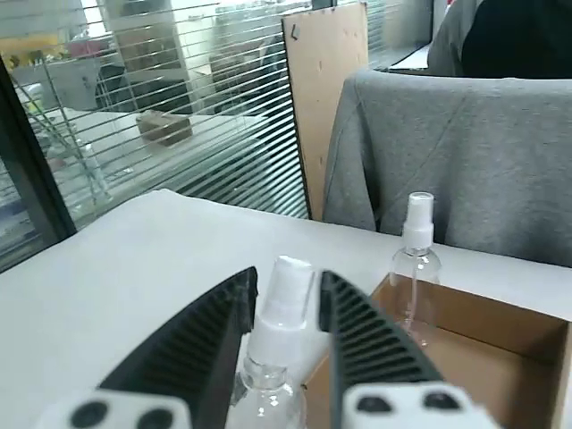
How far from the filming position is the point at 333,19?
101.6cm

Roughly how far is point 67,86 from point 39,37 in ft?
0.283

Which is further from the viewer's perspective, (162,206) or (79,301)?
(162,206)

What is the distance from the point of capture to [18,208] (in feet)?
2.208

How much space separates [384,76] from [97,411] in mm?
488

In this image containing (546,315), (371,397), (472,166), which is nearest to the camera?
(371,397)

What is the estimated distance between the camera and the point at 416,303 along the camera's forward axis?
1.212 feet

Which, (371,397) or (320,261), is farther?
(320,261)

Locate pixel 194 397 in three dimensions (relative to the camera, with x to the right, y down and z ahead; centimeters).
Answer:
(-1.9, 3.6, 7.9)

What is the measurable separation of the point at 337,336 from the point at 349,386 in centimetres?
1.7

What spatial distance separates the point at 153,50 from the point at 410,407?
89.0 centimetres

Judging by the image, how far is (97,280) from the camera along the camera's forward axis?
0.526m

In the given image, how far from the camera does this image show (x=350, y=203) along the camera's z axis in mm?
608

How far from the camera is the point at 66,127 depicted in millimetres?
728

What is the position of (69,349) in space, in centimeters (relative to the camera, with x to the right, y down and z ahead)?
(-23.6, 14.1, 42.6)

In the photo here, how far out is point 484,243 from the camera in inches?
19.88

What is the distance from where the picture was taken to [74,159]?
2.464 ft

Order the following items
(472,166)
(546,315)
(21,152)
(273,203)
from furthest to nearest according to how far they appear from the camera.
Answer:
(273,203)
(21,152)
(472,166)
(546,315)

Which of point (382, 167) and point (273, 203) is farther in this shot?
point (273, 203)

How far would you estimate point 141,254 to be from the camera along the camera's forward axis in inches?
22.21

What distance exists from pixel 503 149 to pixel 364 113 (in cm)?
17.1

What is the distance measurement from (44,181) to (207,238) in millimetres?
337

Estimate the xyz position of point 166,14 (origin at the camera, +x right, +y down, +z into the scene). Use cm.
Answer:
(-25.8, -40.9, 82.6)
